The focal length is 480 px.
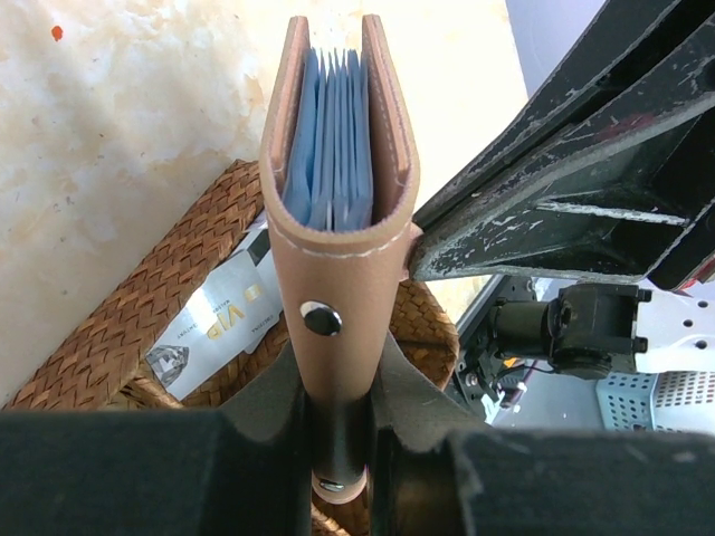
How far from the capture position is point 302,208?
7.3 centimetres

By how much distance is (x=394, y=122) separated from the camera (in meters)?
0.079

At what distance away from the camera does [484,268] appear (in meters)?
0.137

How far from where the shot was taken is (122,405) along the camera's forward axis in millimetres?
245

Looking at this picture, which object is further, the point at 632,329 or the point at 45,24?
the point at 632,329

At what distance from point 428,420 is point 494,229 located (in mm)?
65

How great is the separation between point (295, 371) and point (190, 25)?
0.260 meters

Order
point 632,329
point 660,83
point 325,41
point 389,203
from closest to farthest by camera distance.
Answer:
point 389,203
point 660,83
point 325,41
point 632,329

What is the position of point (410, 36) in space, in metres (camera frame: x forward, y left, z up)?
(0.447, -0.049, 0.215)

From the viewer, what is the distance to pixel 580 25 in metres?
0.602

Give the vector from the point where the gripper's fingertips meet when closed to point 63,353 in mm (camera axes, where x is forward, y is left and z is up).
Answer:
(68, 132, -20)

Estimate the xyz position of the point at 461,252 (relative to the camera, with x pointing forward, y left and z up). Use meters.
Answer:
(0.128, -0.027, 0.004)

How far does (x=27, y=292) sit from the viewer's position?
0.219 metres

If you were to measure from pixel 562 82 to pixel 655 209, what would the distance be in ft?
0.150

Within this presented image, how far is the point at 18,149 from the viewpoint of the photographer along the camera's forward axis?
21.7 cm

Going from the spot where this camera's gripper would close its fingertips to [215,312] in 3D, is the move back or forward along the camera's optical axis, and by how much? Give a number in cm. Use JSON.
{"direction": "forward", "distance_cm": 13.7}

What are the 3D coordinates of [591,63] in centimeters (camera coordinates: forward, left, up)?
(12.3, -5.9, 5.2)

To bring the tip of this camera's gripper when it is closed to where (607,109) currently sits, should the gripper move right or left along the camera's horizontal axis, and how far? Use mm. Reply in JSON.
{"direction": "right", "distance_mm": 64}

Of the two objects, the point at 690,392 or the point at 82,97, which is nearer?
the point at 82,97

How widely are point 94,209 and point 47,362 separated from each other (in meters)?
0.078

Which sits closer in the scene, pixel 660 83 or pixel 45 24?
pixel 660 83

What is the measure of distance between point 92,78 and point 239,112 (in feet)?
0.293

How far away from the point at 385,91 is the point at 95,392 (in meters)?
0.157

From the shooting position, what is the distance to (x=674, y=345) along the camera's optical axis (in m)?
0.406

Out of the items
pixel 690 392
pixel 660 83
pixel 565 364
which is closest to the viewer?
pixel 660 83

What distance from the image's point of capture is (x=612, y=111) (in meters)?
0.115

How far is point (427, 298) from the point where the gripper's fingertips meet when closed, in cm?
18.5
